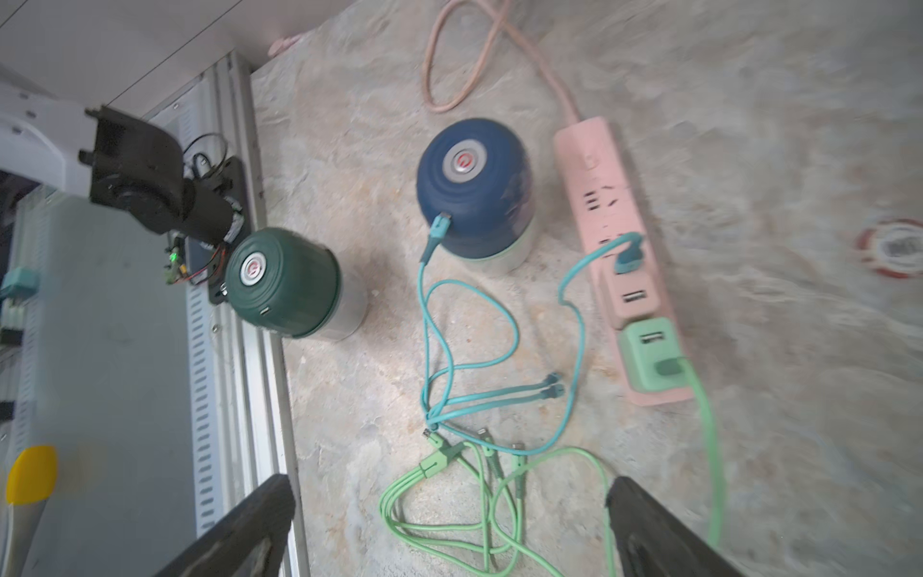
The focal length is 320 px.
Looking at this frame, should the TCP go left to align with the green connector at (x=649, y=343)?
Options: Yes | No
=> No
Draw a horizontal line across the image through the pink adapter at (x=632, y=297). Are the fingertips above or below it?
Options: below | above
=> below
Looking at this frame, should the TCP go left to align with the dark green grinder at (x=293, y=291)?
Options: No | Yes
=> Yes
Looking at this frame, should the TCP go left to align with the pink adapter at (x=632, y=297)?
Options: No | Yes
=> No
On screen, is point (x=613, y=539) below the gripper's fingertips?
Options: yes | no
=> yes
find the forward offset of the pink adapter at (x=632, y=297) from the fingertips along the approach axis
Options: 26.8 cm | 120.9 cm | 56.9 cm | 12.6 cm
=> 12.6 cm
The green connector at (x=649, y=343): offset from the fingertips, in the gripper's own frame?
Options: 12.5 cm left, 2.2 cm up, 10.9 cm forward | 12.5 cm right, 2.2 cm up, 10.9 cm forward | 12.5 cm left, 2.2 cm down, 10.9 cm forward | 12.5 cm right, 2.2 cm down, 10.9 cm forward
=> 12.5 cm right, 2.2 cm down, 10.9 cm forward
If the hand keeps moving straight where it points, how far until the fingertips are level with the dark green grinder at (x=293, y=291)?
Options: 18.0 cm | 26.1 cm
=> 18.0 cm
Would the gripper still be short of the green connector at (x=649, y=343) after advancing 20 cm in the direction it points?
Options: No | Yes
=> No
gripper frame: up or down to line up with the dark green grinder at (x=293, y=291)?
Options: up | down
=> down
